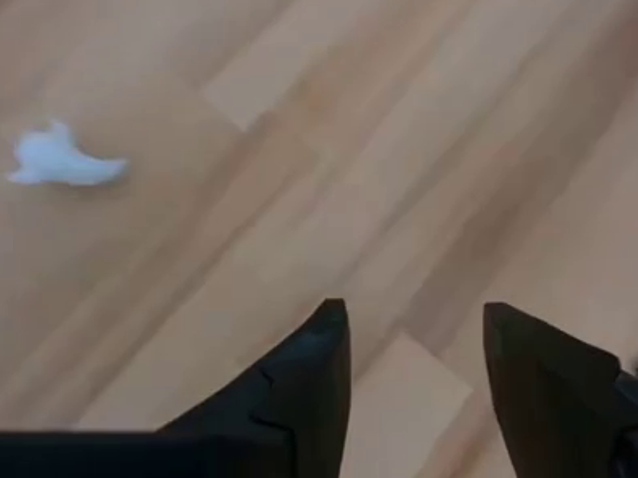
Question: A vertical line starts at the photo's centre and slides sideways. To cross the white ghost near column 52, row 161 before reaching a side edge, which way should it slide, right or left?
Answer: Left.

Question: To move the white ghost farther from the frame's centre, would a right or left pan of the camera help?
Answer: Right.

